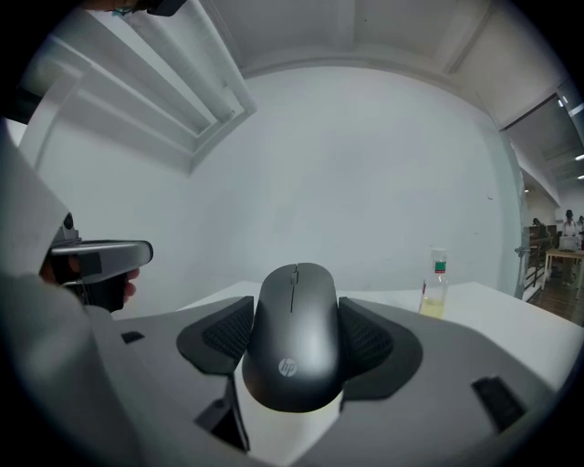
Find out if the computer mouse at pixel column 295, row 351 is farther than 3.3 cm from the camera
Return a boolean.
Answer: True
